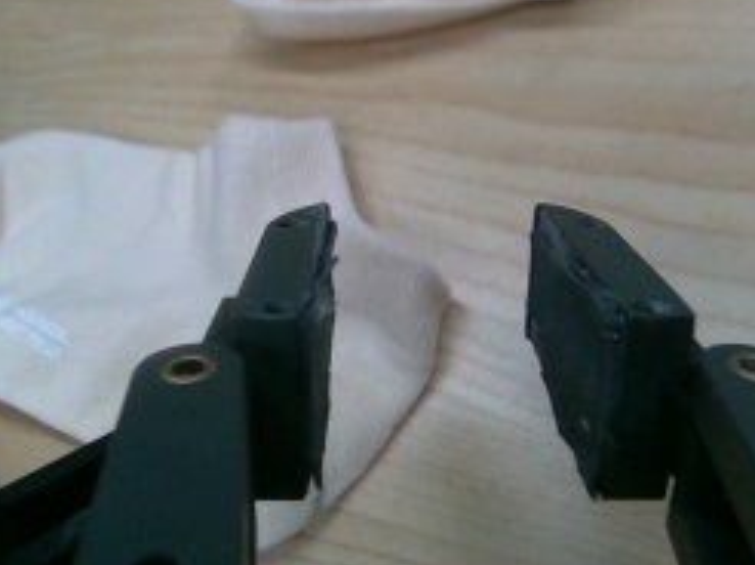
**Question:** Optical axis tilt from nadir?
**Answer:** 35 deg

